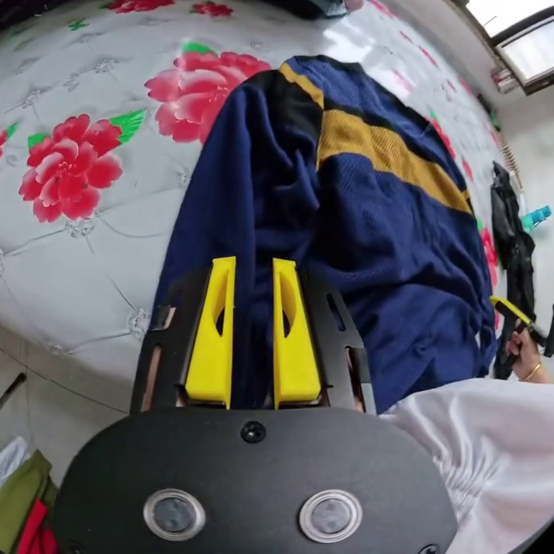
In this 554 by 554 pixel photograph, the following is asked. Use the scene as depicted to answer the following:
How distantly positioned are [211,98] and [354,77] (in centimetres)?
23.8

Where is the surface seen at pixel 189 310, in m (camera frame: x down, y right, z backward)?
(0.014, -0.035, -0.085)

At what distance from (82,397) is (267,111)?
32.0 centimetres

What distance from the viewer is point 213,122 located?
17.8 cm

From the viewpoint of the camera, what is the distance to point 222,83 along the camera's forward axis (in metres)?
0.183

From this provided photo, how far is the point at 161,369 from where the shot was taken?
2.52 inches

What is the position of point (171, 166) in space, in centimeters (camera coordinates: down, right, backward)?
(-9.6, -9.2, -16.5)

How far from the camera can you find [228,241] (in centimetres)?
17.8

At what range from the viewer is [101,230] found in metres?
0.142

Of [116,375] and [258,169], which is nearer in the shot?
[116,375]

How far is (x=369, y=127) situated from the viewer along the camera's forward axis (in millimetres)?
244

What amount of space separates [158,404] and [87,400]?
161 mm

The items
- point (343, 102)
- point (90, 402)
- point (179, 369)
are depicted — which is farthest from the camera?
point (343, 102)

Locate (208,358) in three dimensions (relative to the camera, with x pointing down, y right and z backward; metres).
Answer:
(0.028, -0.023, -0.070)

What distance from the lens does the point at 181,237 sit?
167mm

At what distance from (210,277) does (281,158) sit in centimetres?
14.4

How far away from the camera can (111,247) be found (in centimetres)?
14.5

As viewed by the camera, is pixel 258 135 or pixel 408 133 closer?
pixel 258 135

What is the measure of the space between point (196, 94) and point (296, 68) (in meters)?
0.142

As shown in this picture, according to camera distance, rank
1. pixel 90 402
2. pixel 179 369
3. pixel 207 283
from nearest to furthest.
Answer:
pixel 179 369, pixel 207 283, pixel 90 402

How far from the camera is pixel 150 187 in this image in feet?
0.520

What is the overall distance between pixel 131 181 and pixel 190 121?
8.2 cm
